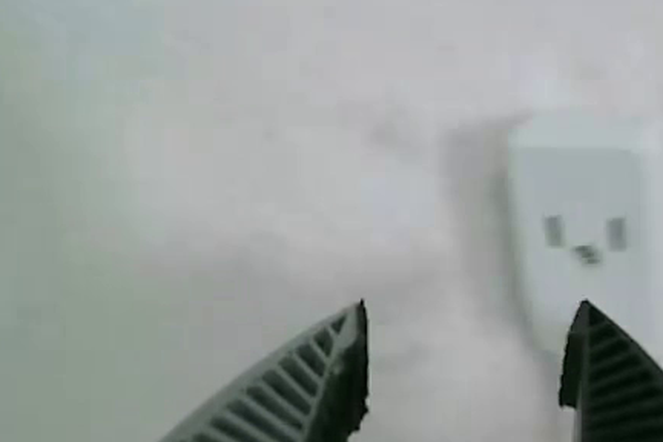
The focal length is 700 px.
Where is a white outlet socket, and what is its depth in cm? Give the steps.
Position in the image: (582, 226)
Endpoints: (510, 245), (649, 231)
Span in the image = √((649 - 510)² + (245 - 231)²) = 140 px
True span ≈ 2.9 cm
Distance from the camera = focal length × true span / span in the image = 700 × 2.9 / 140 = 14.5 cm
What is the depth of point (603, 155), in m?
0.14
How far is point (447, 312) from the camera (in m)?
0.16
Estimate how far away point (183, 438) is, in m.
0.10
